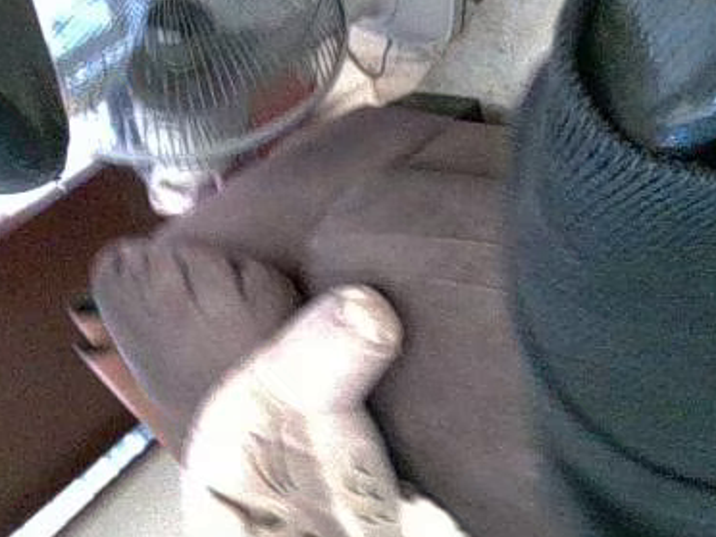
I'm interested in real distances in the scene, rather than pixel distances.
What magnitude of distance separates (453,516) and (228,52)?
42.8cm

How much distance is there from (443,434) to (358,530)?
0.346 ft

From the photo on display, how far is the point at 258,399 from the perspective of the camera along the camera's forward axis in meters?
0.623

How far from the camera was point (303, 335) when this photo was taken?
0.603m

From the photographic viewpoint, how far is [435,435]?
0.593 meters

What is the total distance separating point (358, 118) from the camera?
0.870 m

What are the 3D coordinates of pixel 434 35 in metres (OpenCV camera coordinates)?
(0.084, -0.258, 0.843)

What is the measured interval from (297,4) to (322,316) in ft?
0.982

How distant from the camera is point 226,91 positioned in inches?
25.66

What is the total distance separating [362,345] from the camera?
57.6cm

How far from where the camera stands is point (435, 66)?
2.913 feet

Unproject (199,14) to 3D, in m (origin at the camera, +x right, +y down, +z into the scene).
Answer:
(-0.139, -0.223, 0.654)

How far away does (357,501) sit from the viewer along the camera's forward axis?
613mm

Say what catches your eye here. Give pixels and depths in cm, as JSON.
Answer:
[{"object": "standing fan", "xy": [189, 24], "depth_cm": 65.3}]

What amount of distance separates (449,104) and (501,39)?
0.095 meters
